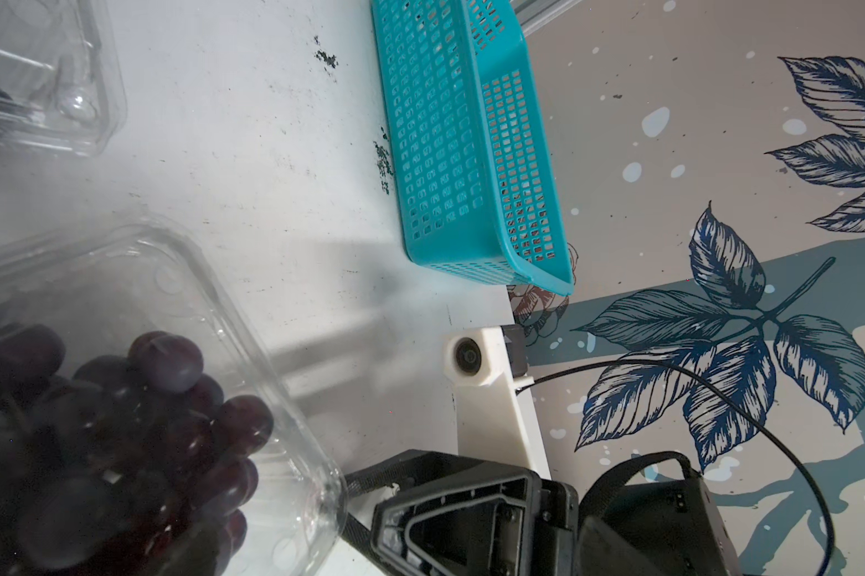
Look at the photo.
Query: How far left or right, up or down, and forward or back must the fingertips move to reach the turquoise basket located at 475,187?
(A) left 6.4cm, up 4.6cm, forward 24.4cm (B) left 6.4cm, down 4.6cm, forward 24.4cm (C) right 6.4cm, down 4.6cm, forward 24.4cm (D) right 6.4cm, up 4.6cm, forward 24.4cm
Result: D
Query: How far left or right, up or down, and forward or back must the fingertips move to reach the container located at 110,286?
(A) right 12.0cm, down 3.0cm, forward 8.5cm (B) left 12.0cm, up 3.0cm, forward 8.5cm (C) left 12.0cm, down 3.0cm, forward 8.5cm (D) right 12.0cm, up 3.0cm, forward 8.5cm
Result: B
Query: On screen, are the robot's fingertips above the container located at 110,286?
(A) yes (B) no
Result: B
